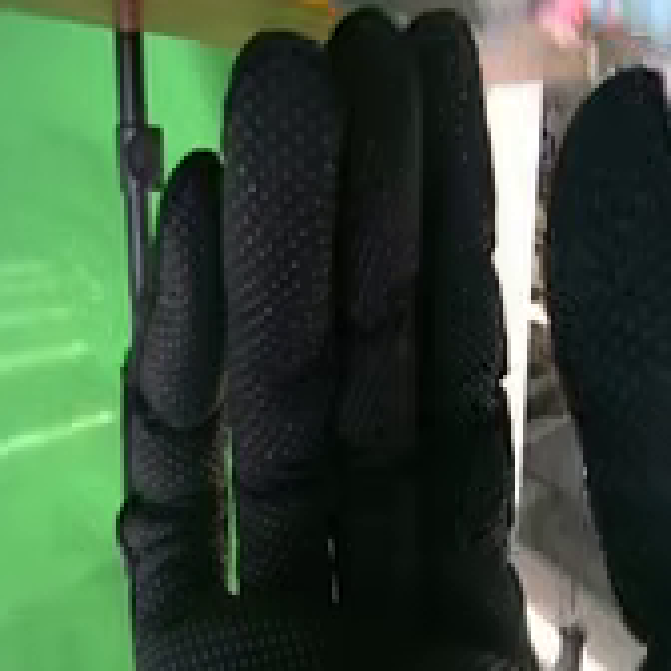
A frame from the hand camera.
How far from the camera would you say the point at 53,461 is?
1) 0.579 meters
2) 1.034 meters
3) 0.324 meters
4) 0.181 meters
2
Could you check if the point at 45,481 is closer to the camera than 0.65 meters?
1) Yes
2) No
2
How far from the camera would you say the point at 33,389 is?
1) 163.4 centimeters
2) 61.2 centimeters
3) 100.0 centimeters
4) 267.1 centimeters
3
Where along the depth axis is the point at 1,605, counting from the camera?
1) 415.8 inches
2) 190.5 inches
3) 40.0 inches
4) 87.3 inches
3
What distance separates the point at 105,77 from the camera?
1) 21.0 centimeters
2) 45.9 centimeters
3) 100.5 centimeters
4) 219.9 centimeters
3
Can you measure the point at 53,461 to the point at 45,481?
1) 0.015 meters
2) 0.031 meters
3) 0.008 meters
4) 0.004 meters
2
